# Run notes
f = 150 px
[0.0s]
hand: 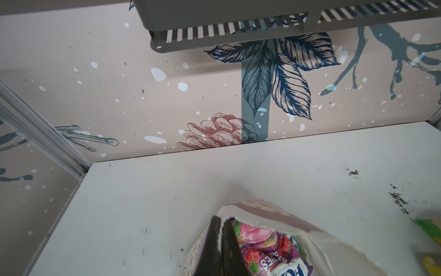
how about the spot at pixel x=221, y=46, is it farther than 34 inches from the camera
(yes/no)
no

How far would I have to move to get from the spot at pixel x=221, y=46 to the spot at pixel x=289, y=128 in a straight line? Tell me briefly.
About 12.8 inches, straight-line.

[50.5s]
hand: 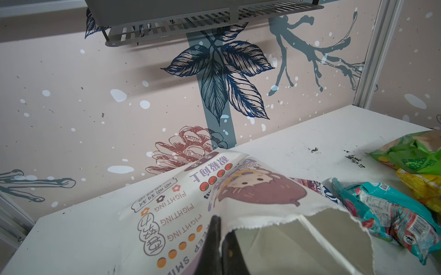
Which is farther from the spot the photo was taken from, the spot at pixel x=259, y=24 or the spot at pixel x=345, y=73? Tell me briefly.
Farther: the spot at pixel x=345, y=73

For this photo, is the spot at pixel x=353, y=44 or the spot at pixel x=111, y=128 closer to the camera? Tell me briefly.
The spot at pixel x=111, y=128 is in front.

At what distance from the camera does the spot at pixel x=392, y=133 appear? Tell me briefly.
Approximately 18.5 inches.

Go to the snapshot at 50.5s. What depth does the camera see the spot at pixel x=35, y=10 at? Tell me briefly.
Roughly 9.9 inches from the viewpoint.

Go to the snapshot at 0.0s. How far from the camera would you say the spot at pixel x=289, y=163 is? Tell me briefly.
Depth: 17.6 inches.

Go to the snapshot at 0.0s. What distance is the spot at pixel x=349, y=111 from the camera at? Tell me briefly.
19.3 inches.

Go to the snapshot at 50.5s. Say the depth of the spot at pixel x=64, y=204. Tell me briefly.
Close to 17.2 inches.

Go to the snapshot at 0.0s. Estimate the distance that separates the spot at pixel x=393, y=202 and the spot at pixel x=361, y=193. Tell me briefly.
Around 2.4 inches, point to point.

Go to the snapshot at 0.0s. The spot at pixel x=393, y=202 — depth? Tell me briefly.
14.0 inches from the camera.

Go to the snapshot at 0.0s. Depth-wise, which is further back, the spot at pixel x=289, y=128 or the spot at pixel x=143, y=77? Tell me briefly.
The spot at pixel x=289, y=128 is deeper.

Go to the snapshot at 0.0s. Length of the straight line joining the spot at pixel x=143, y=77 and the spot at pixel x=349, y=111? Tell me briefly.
My estimate is 24.0 inches.

